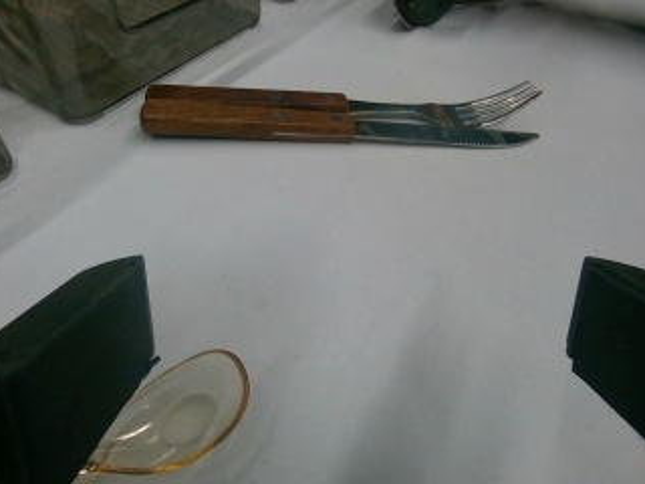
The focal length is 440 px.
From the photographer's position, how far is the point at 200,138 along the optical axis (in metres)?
0.20

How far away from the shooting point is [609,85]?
0.979 ft

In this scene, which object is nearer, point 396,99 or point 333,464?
point 333,464

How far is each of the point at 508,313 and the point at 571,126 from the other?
15.4 cm

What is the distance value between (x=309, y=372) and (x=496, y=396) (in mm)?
62

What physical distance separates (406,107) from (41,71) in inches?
6.84

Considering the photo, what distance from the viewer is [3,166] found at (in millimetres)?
173

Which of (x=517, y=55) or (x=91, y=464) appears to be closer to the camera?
(x=91, y=464)

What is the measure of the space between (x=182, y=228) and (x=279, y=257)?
0.130ft

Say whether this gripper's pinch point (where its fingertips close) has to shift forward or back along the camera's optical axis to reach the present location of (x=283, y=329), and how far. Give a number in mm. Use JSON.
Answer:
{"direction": "forward", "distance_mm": 35}

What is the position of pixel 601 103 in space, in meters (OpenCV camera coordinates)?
(0.179, -0.089, 0.280)

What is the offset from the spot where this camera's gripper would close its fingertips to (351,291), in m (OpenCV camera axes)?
(0.002, 0.011, 0.049)

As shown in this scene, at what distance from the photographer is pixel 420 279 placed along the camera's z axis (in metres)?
0.17

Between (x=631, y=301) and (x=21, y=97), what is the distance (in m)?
0.25

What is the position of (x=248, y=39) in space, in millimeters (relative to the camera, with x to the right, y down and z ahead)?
(-46, -127, 272)

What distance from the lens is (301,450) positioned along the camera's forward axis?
4.91 inches

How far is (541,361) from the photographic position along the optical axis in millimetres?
154

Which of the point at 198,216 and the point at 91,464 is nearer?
the point at 91,464

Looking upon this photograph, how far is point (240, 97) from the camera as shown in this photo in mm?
211

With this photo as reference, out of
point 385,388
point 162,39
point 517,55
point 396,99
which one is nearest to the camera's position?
point 385,388

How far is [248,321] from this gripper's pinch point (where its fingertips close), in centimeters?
5.3

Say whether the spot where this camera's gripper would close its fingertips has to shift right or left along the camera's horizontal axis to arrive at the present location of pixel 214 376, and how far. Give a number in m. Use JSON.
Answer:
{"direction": "left", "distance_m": 0.042}

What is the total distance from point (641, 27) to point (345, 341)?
1.364 ft

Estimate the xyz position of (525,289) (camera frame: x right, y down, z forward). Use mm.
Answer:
(81, 19, 175)

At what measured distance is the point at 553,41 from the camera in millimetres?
334

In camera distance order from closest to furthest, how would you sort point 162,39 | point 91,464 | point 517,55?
point 91,464 → point 162,39 → point 517,55

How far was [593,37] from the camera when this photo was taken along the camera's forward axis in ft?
1.15
